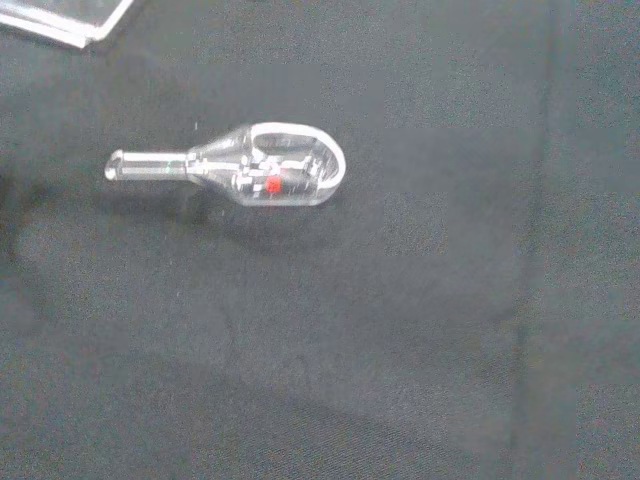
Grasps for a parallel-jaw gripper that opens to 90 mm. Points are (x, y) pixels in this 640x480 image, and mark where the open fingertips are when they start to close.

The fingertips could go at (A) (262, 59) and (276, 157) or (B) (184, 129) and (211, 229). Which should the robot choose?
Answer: B

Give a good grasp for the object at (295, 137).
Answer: [[215, 232], [240, 117]]

